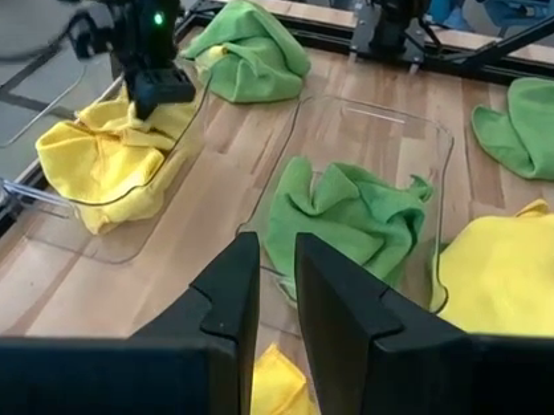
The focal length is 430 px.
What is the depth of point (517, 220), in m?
0.439
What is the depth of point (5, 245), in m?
0.459
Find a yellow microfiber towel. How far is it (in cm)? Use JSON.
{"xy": [546, 275], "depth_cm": 36.9}
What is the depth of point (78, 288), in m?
0.426
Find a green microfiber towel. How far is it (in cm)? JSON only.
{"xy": [363, 215], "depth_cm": 43.7}
